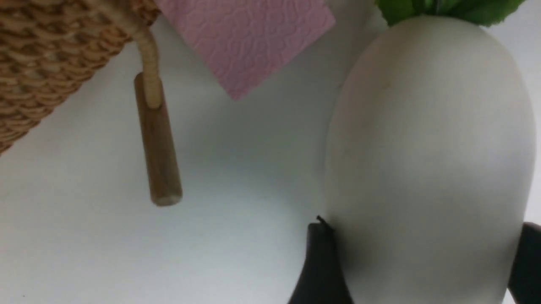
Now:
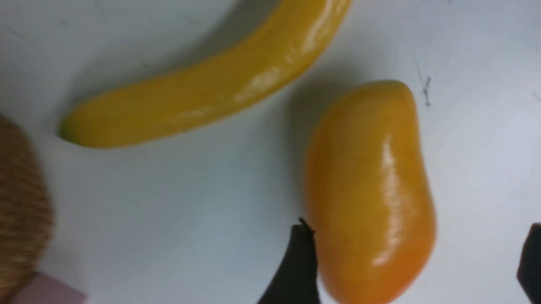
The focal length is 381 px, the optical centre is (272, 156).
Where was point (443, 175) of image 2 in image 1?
out of view
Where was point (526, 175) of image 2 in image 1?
out of view
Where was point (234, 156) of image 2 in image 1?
out of view
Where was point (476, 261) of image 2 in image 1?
out of view
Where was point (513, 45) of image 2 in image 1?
out of view
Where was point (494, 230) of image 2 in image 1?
out of view
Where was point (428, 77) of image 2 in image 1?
out of view
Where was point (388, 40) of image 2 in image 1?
out of view
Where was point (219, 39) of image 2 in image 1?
out of view
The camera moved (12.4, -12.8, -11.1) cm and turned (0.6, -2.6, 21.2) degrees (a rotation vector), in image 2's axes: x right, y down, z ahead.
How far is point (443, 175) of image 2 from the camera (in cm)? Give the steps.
Same point in image 1: out of view, so can't triangulate
Depth ≈ 22.9 cm
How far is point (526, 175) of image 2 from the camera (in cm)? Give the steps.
Same point in image 1: out of view, so can't triangulate
Depth ≈ 22.9 cm
